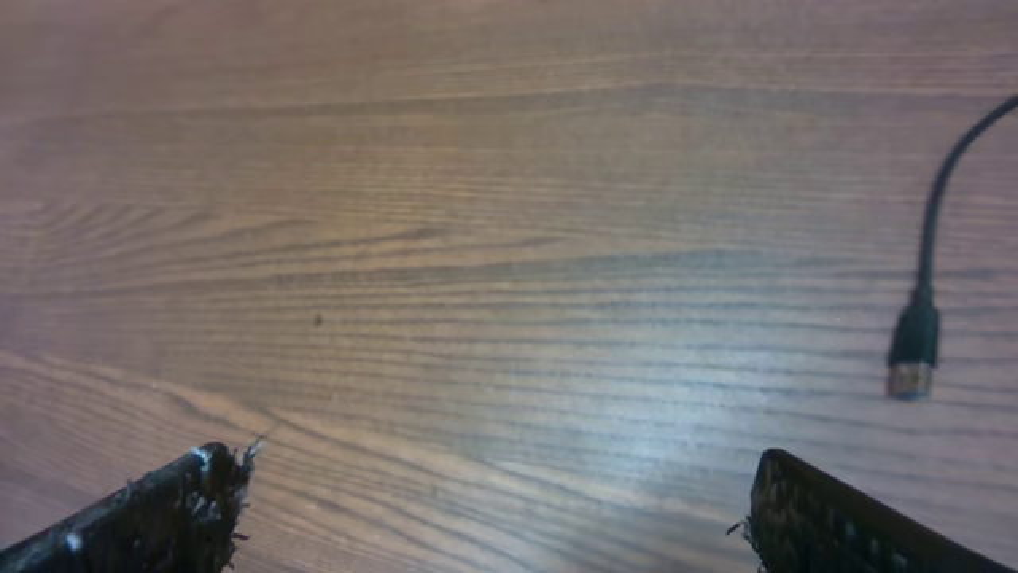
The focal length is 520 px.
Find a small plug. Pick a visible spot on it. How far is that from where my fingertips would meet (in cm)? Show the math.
Where the fingertips would meet: at (503, 473), depth ≈ 9.5 cm
Small plug: at (916, 333), depth ≈ 21.5 cm
Ahead = object depth − fingertip depth = 21.5 − 9.5 = 12.0 cm
Right of the fingertips ≈ 17.4 cm
Down from the fingertips ≈ -1.4 cm
Straight-line distance = √(ahead² + right² + down²) = √(12.0² + 17.4² + (-1.4)²) = 21.2 cm
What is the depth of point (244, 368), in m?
0.311
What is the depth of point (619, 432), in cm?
23.8
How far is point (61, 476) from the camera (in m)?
0.324
